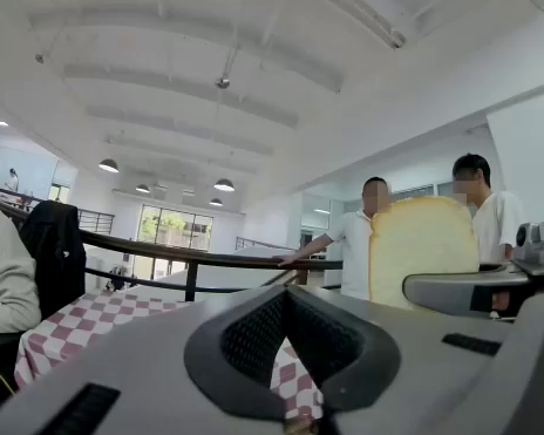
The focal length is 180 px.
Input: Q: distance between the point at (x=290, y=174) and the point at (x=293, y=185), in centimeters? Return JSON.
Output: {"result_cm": 34.0}
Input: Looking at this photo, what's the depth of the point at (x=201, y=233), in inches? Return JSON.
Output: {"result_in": 244.8}
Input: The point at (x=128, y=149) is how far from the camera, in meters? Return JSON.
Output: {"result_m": 4.532}
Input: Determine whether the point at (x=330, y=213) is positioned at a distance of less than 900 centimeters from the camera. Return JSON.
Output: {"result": true}
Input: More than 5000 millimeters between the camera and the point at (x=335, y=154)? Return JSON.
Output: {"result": false}
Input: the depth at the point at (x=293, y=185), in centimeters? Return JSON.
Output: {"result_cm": 323.6}
